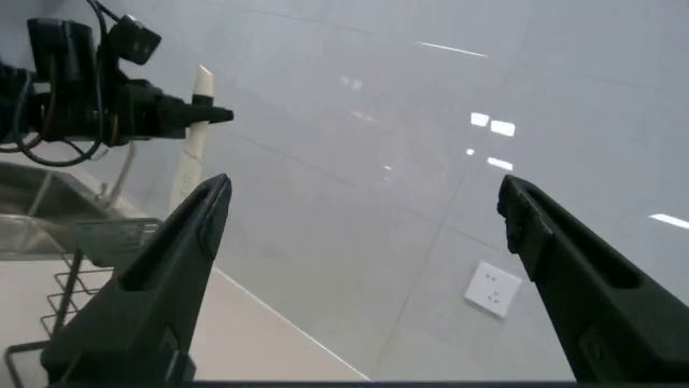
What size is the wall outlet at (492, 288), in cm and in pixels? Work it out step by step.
Physical size: about 8.7 cm
Edge pixels: (483, 308), (501, 271)
Apparent size = sqrt((501 - 483)^2 + (308 - 271)^2) = 41 px
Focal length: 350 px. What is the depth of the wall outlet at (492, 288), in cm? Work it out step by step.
Distance = focal length * physical size / apparent size = 350 * 8.7 / 41 = 74.3 cm
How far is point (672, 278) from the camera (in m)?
0.61
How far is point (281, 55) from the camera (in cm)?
104.6
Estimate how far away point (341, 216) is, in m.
0.91
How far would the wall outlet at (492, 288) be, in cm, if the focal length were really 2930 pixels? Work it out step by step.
Distance = focal length * physical size / apparent size = 2930 * 8.7 / 41 = 621.7 cm
